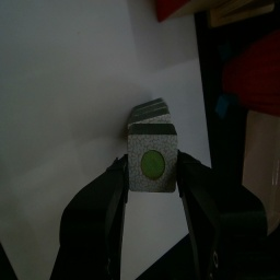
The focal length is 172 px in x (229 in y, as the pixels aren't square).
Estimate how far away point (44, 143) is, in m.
0.178
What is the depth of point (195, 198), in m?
0.097
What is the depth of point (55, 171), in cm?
18.6
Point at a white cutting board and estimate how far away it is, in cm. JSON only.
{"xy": [66, 98], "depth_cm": 18.2}
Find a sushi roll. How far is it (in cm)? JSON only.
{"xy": [152, 142], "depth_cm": 12.2}
